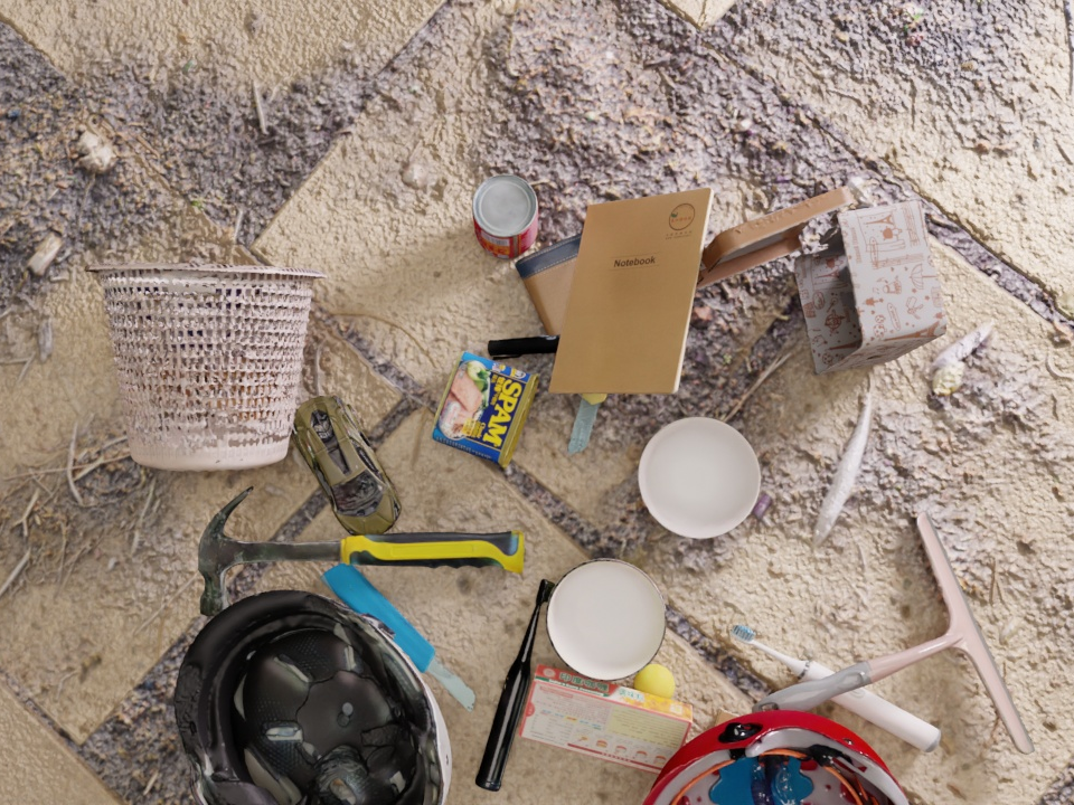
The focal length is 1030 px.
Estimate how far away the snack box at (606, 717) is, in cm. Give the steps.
Opposite edges: (527, 699), (685, 741)
Real size across the line of sight ≈ 16.0 cm
Apparent size = √((685 − 527)² + (741 − 699)²) = 163 px
Depth = focal length × real size / apparent size = 1030 × 16.0 / 163 = 101.1 cm
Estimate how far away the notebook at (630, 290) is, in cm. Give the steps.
Opposite edges: (650, 196), (615, 394)
Real size across the line of sight ≈ 19.6 cm
Apparent size = √((650 − 615)² + (394 − 196)²) = 201 px
Depth = focal length × real size / apparent size = 1030 × 19.6 / 201 = 100.4 cm
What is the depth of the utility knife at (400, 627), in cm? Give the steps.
Opposite edges: (332, 567), (473, 708)
Real size across the line of sight ≈ 20.3 cm
Apparent size = √((473 − 332)² + (708 − 567)²) = 199 px
Depth = focal length × real size / apparent size = 1030 × 20.3 / 199 = 105.1 cm
